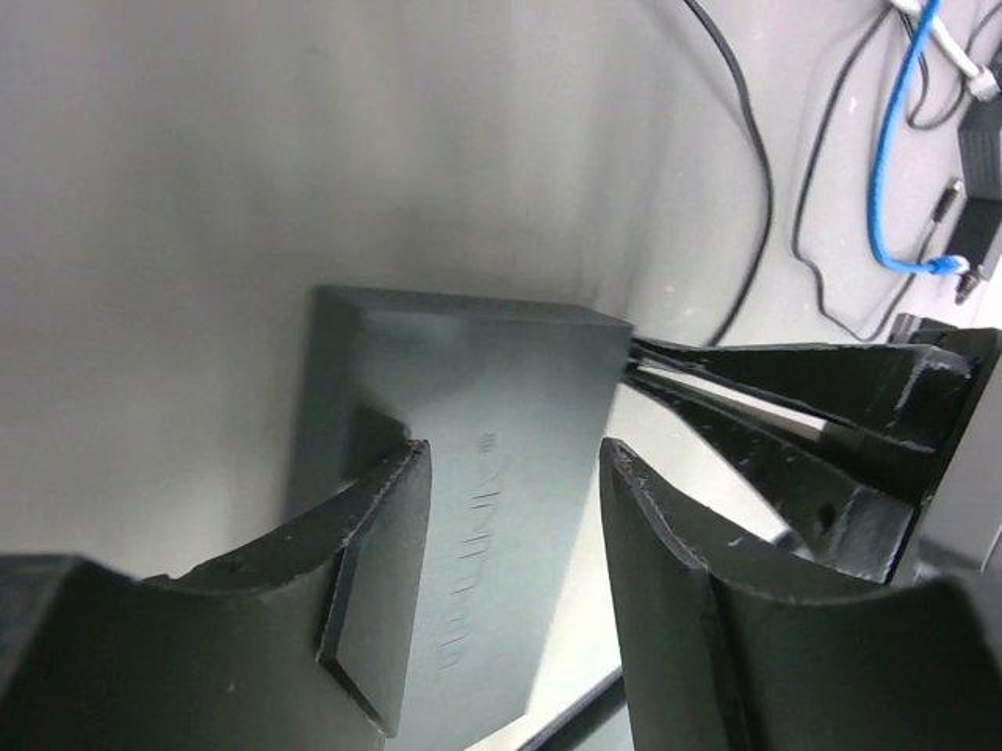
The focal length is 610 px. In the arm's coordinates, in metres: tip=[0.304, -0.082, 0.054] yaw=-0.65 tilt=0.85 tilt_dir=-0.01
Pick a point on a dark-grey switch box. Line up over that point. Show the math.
Dark-grey switch box: pixel (506, 384)
Where the gripper would land: (470, 431)
Error right in the picture: about 0.011 m
Error up in the picture: about 0.010 m
Picture right, in the arm's axes = (cos(yaw), sin(yaw)) = (cos(-0.65), sin(-0.65)) = (0.796, -0.605)
Picture up, in the arm's axes = (-sin(yaw), cos(yaw)) = (0.605, 0.796)
Move = error right * picture right + error up * picture up = 0.011 * (0.796, -0.605) + 0.010 * (0.605, 0.796) = (0.015, 0.001) m
New position = tip + move = (0.304, -0.082) + (0.015, 0.001) = (0.319, -0.081) m
Length of the move = sqrt(0.015^2 + 0.001^2) = 0.015 m
Lined up already (within 0.02 m)? 0.015 < 0.02, so yes
